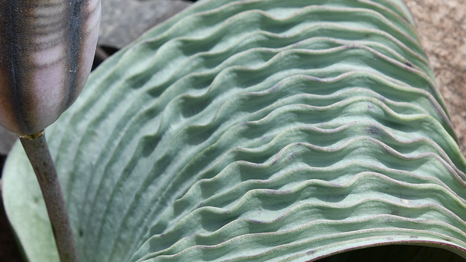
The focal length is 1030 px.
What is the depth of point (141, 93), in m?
0.13
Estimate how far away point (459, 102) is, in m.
0.15
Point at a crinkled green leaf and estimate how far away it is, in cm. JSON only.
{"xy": [264, 160], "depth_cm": 11.5}
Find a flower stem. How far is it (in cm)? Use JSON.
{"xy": [54, 205], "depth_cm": 11.8}
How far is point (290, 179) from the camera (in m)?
0.11
